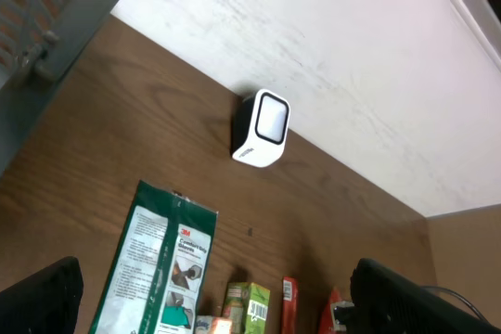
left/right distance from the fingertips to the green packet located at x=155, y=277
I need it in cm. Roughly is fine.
8 to the left
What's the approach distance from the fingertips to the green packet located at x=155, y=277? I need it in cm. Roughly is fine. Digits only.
22
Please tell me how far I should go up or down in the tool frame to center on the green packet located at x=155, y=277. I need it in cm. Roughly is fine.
23 down
